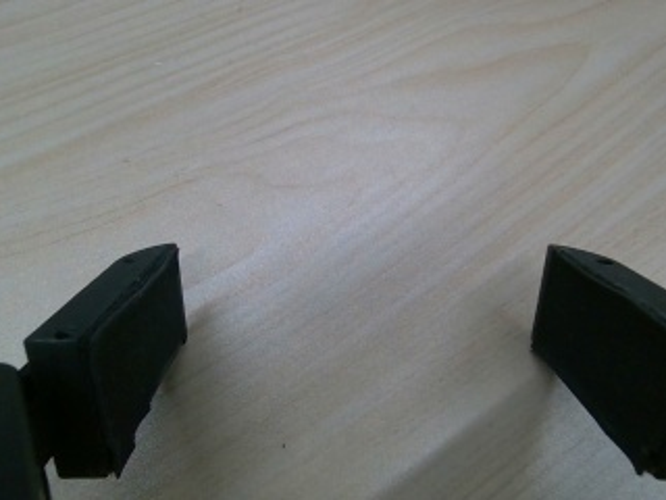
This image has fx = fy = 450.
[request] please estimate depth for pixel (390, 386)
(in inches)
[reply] 4 in
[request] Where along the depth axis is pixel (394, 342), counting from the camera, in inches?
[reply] 4 in
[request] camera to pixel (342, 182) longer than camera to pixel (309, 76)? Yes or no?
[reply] No
